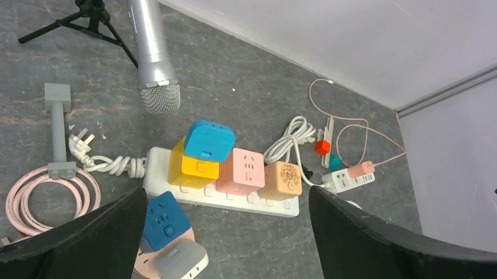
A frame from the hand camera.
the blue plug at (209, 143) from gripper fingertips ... 24.5 centimeters
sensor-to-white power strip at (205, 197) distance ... 46.3 centimeters
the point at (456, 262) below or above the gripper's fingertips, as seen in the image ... Below
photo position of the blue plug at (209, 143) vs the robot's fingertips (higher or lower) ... Higher
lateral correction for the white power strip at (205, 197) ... Left 3.7 centimeters
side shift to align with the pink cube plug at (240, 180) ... Right 1.9 centimeters
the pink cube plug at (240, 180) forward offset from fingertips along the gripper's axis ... 16.8 centimeters
